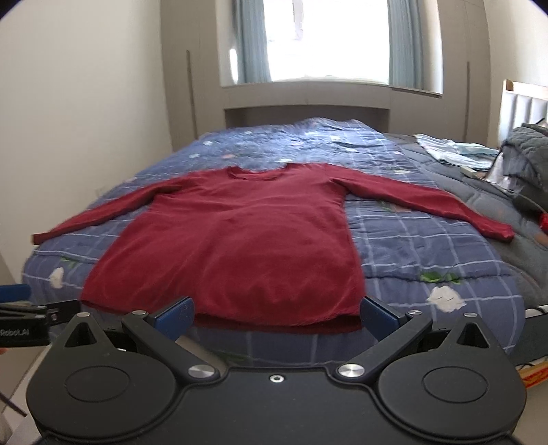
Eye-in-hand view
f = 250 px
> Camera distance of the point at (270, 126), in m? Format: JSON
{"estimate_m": 1.497}
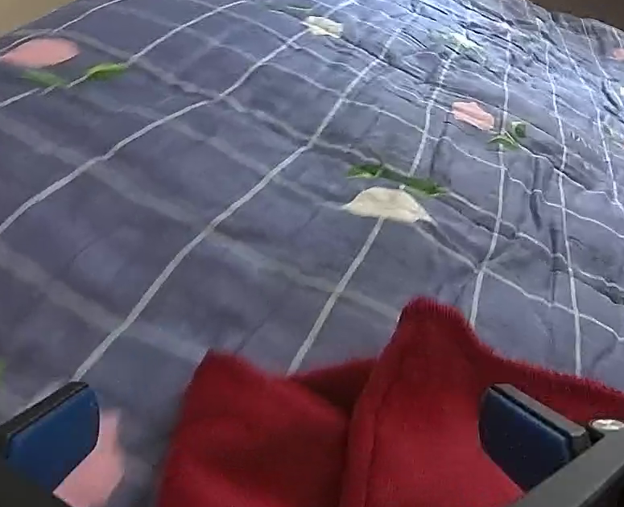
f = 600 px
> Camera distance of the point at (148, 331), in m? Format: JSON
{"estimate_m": 0.223}
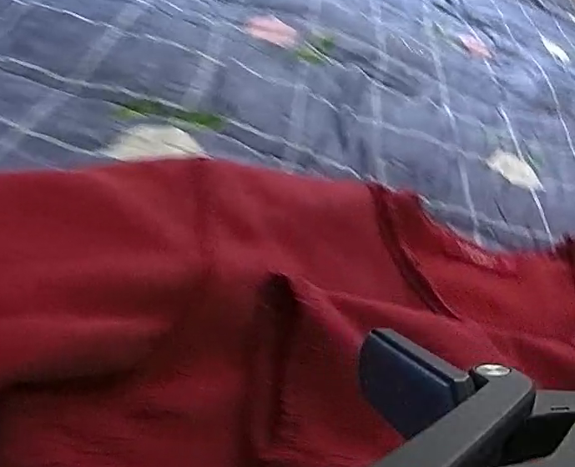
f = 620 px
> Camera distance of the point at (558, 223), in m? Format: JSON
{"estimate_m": 0.420}
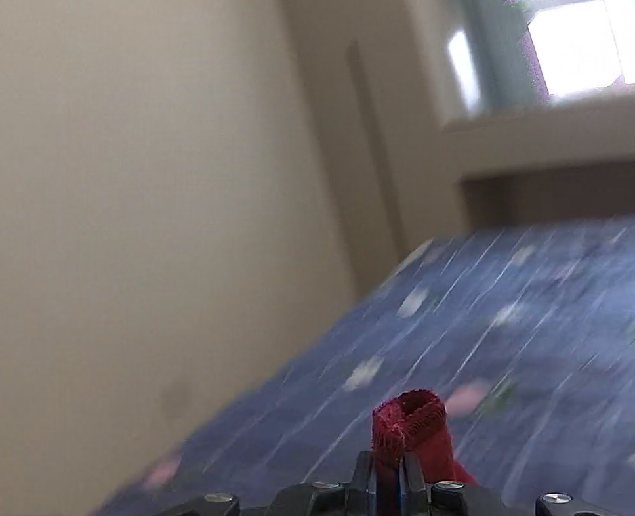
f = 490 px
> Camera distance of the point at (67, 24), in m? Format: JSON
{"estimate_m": 1.196}
